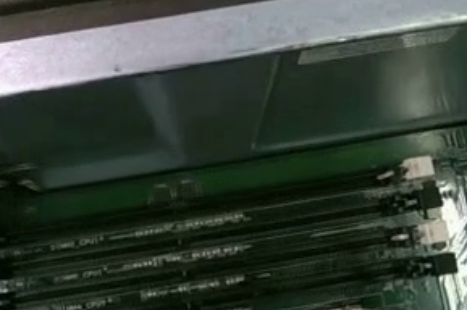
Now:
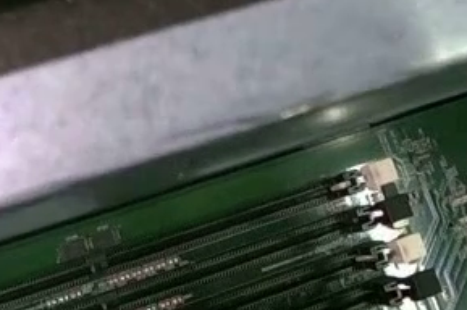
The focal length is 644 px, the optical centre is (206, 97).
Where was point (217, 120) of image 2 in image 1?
[254, 47]
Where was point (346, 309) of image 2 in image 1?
[377, 277]
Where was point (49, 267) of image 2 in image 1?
[141, 205]
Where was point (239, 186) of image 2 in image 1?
[301, 164]
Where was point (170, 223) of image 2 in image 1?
[240, 186]
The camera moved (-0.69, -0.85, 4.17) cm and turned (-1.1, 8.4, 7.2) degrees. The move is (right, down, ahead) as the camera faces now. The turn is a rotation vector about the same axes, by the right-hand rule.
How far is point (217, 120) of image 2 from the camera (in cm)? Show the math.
Match in image 1: (254, 47)
Lens distortion: small
Corrected for the turn = (254, 47) rotated by (1.1, -8.4, -7.2) degrees = (152, 35)
Disparity in y = 35 - 120 = -85 px
Pixels from centre = 35 - 97 = -62 px
Depth = (focal length * move down - pixels from centre * move ahead) / disparity = (644 * (-0.85) - (-62) * 4.17) / (-85) = (-547.4 - (-258.54)) / (-85) = -288.86 / (-85) = 3.4 cm
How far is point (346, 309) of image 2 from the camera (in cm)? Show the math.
Match in image 1: (377, 277)
Lens distortion: small
Corrected for the turn = (377, 277) rotated by (1.1, -8.4, -7.2) degrees = (298, 242)
Disparity in y = 242 - 309 = -67 px
Pixels from centre = 242 - 97 = 145 px
Depth = (focal length * move down - pixels from centre * move ahead) / disparity = (644 * (-0.85) - 145 * 4.17) / (-67) = (-547.4 - 604.65) / (-67) = -1152.05 / (-67) = 17.2 cm
